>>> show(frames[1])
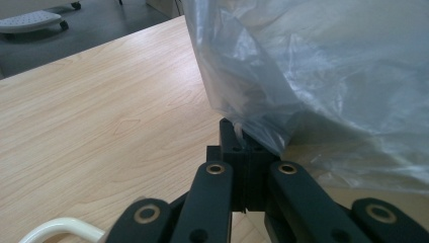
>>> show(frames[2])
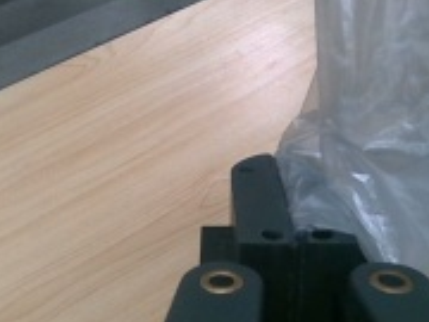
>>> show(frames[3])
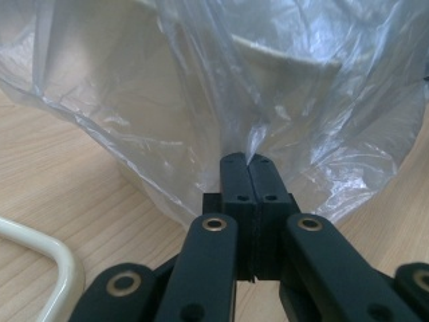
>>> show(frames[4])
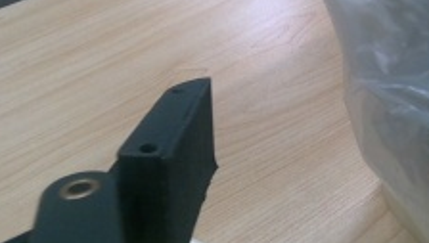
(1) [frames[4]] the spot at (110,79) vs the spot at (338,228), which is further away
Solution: the spot at (110,79)
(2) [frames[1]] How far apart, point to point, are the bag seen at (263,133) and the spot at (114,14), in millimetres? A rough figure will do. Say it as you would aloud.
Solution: one thousand nine hundred eighty-eight millimetres
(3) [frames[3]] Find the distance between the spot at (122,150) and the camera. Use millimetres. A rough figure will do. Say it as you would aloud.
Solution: one hundred sixty-four millimetres
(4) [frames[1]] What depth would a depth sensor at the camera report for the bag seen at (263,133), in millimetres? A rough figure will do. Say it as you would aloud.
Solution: ninety-two millimetres
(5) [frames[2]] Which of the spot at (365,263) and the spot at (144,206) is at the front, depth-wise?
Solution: the spot at (365,263)
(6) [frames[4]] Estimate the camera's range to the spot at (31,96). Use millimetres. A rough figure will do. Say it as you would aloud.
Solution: three hundred one millimetres
